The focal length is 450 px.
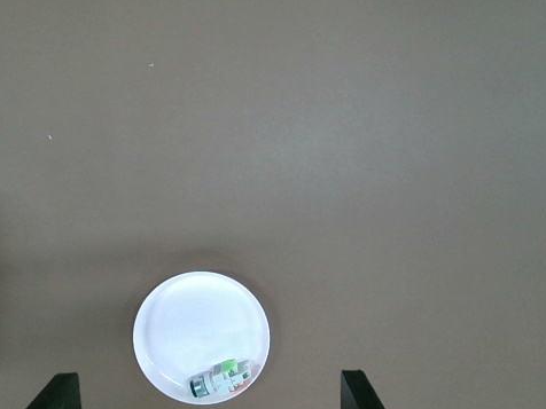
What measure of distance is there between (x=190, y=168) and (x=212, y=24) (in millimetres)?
192

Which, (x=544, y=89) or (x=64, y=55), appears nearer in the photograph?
(x=64, y=55)

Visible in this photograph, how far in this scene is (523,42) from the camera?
616mm

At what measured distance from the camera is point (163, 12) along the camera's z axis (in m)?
0.583

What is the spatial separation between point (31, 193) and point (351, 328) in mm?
476

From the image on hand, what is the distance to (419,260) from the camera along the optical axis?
61.9 cm

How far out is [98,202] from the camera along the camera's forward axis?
586 millimetres

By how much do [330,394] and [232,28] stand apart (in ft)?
1.701

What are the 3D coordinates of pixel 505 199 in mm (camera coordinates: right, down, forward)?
(314, -6, 624)

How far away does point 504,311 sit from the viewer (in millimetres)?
630

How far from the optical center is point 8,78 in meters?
0.572

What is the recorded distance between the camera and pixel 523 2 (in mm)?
614

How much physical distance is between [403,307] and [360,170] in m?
0.199

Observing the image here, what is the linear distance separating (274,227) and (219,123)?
0.158 m

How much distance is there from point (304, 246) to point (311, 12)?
31.2cm

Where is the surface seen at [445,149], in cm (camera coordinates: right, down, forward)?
(23.1, -7.3, 61.6)

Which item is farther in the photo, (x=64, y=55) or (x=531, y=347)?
(x=531, y=347)

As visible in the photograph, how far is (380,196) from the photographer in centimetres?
61.2

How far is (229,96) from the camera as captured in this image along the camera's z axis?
1.945 feet

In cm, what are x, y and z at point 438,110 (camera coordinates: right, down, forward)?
(22.0, -12.5, 61.3)

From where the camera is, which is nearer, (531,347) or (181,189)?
(181,189)
